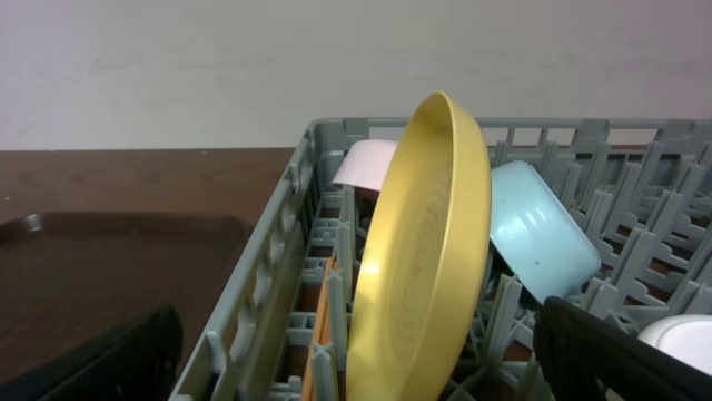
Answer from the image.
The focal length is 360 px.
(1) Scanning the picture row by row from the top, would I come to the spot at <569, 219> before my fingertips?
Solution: Yes
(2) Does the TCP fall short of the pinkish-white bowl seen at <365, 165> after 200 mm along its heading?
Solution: Yes
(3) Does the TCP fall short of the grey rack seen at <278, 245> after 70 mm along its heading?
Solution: Yes
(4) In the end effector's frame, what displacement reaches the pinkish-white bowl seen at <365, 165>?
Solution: Right: 10 mm, down: 37 mm and forward: 238 mm
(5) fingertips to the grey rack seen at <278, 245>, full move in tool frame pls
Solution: Left: 58 mm, down: 78 mm and forward: 167 mm
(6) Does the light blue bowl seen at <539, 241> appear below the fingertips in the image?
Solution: No
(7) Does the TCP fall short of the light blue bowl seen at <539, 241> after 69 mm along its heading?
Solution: Yes
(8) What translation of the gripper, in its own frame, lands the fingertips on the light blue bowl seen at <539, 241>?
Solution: Right: 126 mm, down: 56 mm and forward: 140 mm
